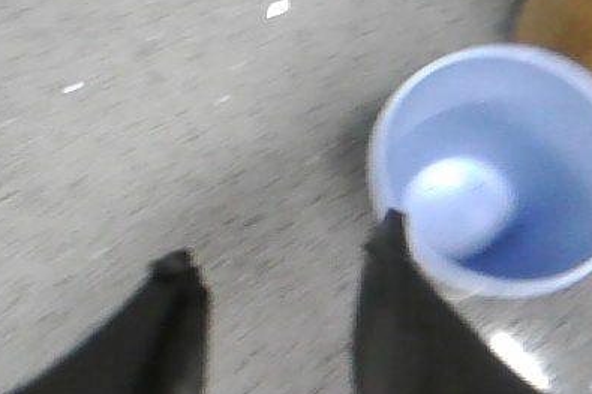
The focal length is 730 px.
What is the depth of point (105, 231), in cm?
33.4
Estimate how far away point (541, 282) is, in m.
0.212
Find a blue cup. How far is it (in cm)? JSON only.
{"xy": [507, 150], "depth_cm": 28.4}
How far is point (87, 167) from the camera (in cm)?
34.2
